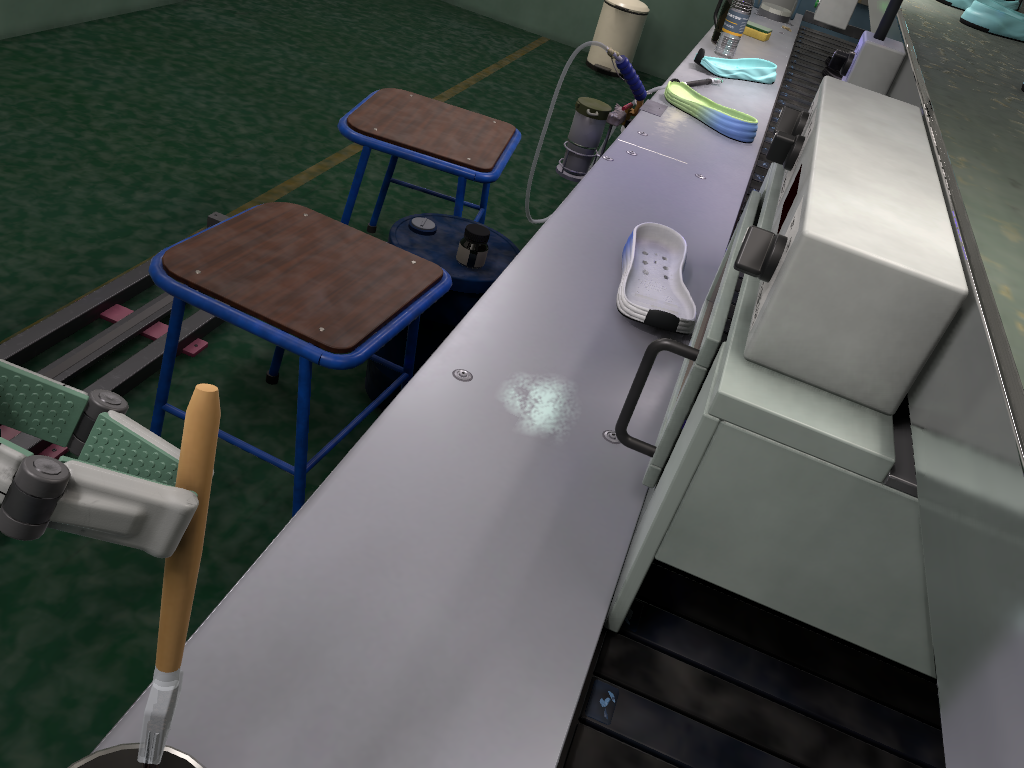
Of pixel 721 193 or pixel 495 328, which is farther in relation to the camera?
pixel 721 193

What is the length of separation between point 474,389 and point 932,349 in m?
0.438

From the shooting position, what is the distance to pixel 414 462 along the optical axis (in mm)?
780

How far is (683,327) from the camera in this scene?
1.063 metres

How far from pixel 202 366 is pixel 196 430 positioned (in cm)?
179.5

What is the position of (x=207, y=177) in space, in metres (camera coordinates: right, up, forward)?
(-0.932, 0.632, 2.788)

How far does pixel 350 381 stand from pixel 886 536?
1665 millimetres

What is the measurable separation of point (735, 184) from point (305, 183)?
1.722 meters

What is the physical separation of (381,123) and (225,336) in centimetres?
65.2

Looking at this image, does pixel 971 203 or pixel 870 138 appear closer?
pixel 971 203

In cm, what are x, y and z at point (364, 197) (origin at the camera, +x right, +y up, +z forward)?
(-47.9, 60.5, 295.4)

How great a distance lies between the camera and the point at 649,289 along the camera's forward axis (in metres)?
1.140

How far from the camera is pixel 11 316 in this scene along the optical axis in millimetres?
2011

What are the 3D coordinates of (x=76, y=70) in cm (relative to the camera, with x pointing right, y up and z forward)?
(-152.8, 110.0, 319.5)

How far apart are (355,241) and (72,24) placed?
8.398 ft

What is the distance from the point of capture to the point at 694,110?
1872 mm

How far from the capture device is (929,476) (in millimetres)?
500

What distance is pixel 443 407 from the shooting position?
854 millimetres

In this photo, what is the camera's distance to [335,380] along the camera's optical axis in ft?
6.959

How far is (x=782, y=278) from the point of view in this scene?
0.583 meters

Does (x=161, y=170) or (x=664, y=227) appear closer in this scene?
(x=664, y=227)

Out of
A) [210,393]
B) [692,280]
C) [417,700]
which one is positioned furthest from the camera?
[692,280]

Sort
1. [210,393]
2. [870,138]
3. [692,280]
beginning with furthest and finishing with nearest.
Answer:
1. [692,280]
2. [870,138]
3. [210,393]
